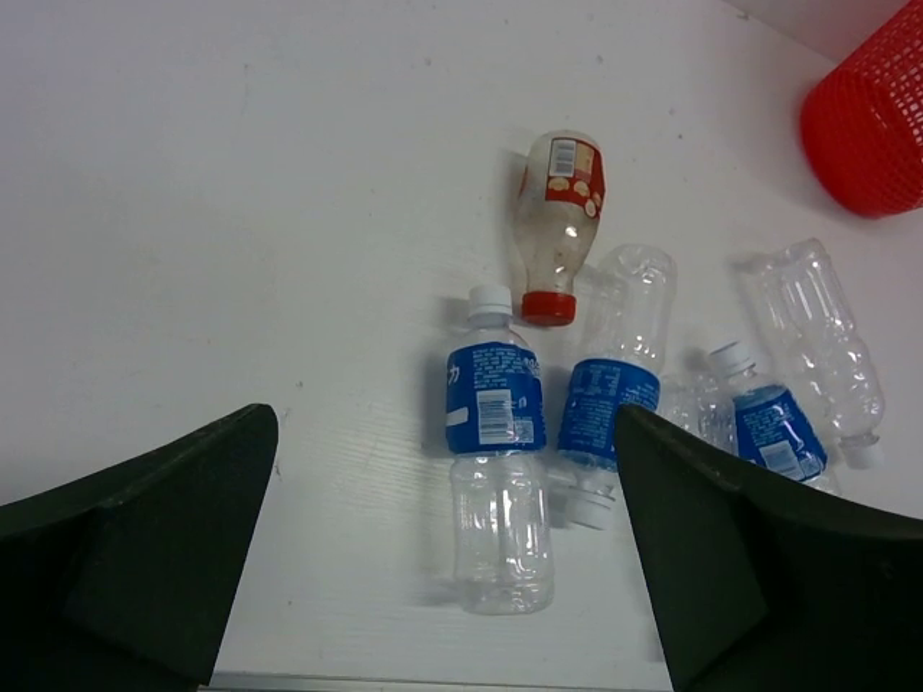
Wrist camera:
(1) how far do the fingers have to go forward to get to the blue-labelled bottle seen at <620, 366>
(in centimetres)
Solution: about 16.0 centimetres
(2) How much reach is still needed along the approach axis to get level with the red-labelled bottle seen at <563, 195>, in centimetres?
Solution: about 26.9 centimetres
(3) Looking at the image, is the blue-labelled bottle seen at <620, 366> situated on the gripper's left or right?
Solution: right
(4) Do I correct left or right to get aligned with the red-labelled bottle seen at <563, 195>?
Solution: right
